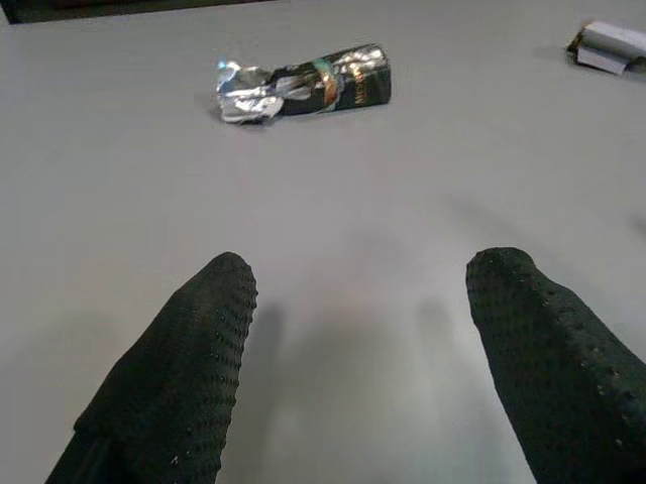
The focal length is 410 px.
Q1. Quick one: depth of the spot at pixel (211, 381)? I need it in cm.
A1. 7.0 centimeters

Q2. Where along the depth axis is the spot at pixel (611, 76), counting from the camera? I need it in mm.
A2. 381 millimeters

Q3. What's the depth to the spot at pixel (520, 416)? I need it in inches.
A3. 2.9 inches

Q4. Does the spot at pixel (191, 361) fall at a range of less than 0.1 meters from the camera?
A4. Yes

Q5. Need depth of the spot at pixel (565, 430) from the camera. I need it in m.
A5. 0.062 meters

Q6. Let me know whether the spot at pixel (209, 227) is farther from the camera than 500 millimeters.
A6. No

